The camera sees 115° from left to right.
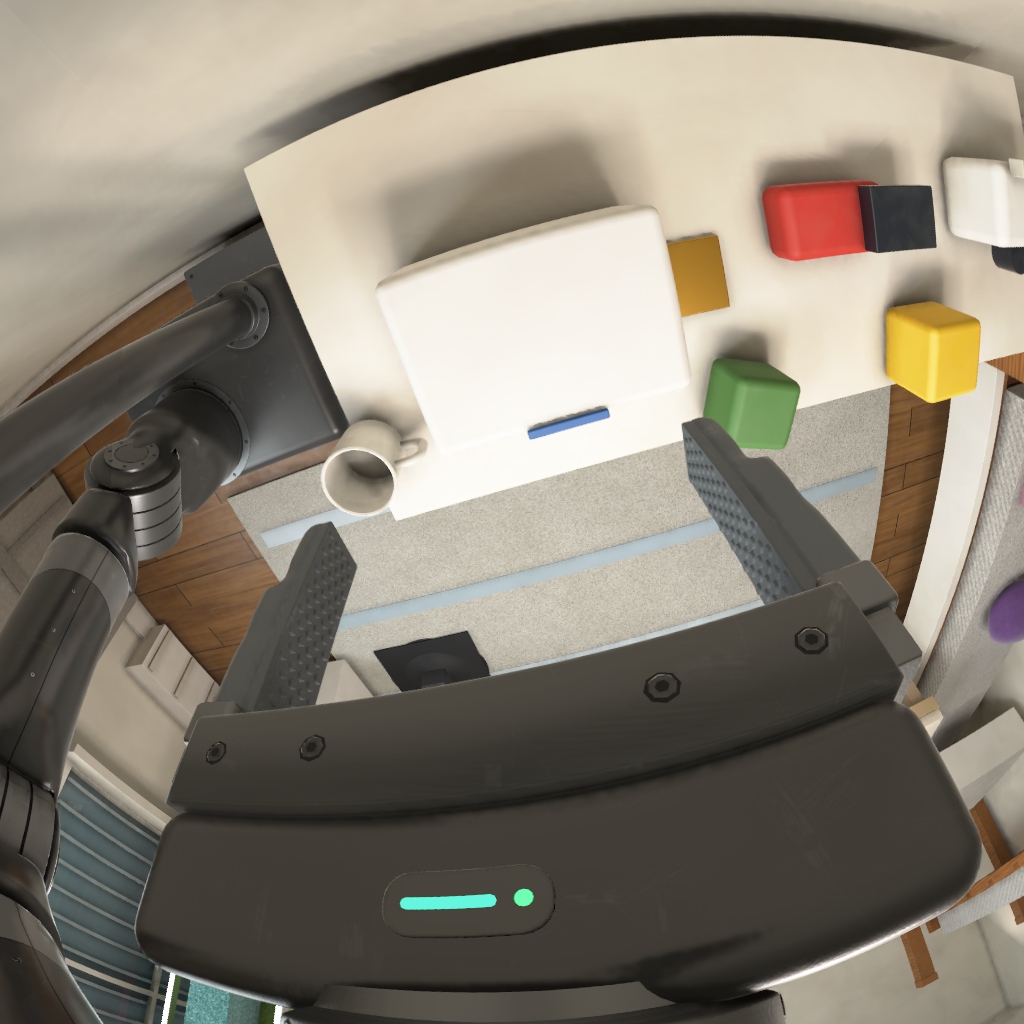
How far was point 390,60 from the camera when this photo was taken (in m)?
0.40

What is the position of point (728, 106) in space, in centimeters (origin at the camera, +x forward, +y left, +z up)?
(41.4, -24.5, 45.9)

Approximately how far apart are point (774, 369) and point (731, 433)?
0.11 metres

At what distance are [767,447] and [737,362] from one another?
109 millimetres

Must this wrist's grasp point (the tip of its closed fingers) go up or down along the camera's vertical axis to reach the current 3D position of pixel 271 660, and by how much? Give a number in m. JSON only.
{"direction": "down", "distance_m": 0.039}

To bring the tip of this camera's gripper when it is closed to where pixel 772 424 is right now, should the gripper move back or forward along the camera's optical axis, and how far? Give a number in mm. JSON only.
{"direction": "forward", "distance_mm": 383}

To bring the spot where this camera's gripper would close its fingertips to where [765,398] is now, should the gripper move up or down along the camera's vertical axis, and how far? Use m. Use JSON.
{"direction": "up", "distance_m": 0.124}

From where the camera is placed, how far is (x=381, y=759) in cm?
6.2

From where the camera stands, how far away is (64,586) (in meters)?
0.31

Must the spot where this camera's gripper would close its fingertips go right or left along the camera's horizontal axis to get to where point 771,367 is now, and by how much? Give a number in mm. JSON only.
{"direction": "right", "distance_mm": 322}

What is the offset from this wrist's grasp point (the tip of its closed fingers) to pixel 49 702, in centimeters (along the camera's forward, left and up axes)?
(8.3, 32.5, -13.8)

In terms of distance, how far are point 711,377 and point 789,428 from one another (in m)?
0.12

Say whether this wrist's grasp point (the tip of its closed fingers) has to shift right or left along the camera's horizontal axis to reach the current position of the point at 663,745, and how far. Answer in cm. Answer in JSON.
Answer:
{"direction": "right", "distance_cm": 1.9}

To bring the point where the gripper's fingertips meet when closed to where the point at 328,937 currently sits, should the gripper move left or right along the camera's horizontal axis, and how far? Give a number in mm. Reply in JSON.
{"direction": "left", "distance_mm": 19}

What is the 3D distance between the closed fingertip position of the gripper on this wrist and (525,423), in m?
0.33

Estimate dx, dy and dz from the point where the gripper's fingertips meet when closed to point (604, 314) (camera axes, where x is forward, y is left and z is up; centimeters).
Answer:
(26.6, -8.2, 16.9)

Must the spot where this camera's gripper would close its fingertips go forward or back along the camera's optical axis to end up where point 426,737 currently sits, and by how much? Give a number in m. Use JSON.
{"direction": "back", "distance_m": 0.091}

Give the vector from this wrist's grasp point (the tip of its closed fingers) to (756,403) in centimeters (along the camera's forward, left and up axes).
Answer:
(36.8, -27.7, 11.8)

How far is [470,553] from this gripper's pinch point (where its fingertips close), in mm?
1626

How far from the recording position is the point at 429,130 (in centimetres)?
43.1
